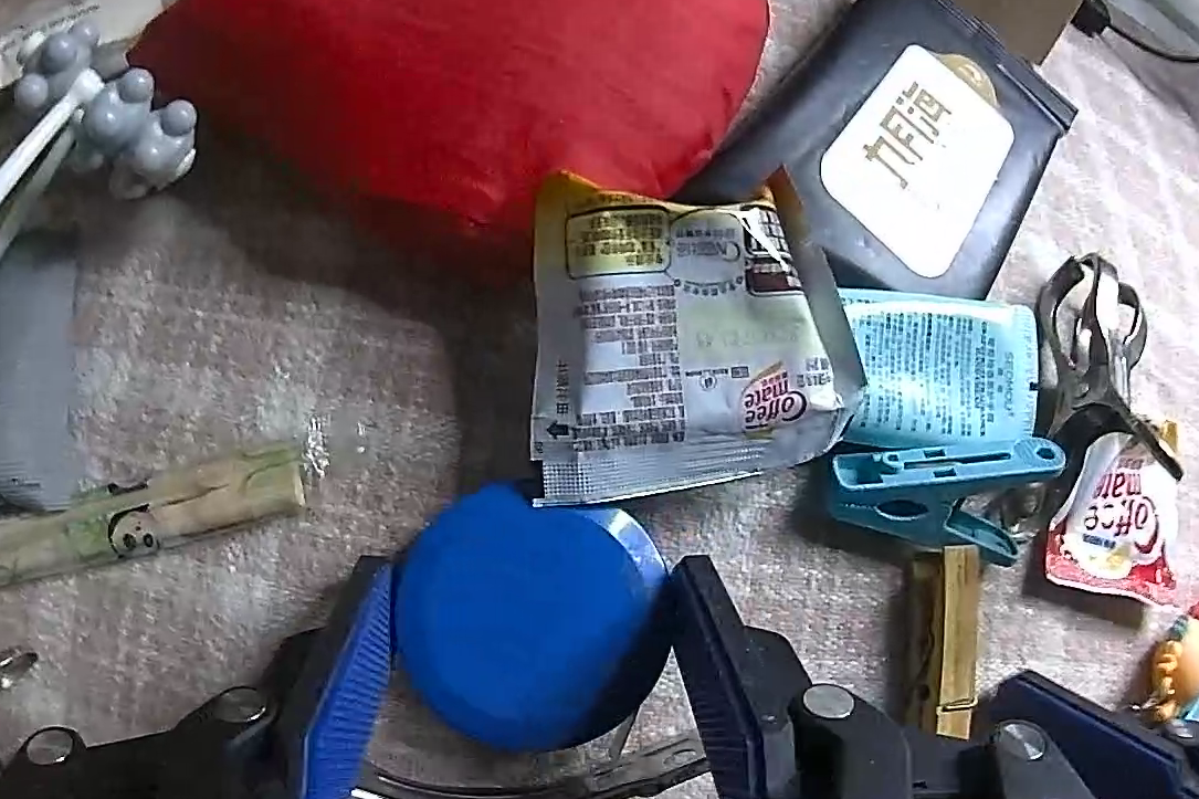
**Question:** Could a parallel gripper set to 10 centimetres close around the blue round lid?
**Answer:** yes

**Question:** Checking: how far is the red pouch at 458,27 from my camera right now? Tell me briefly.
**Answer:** The camera is 10.7 centimetres from the red pouch at 458,27.

